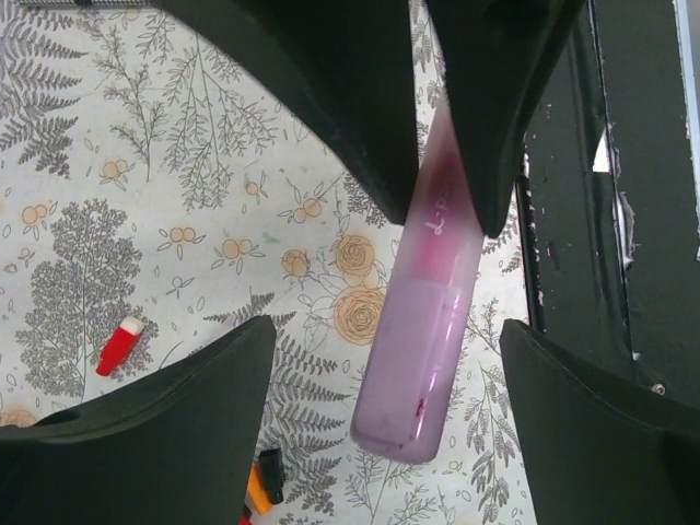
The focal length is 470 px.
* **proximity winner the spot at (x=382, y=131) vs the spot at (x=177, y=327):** the spot at (x=382, y=131)
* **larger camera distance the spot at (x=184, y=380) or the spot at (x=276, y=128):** the spot at (x=276, y=128)
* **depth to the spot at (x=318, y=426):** 32.0 cm
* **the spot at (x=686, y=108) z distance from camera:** 30.6 cm
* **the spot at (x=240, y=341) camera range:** 12.0 cm
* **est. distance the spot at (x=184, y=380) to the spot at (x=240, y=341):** 2.5 cm
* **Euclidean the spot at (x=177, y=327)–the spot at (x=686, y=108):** 38.1 cm
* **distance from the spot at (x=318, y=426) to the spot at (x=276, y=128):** 20.2 cm
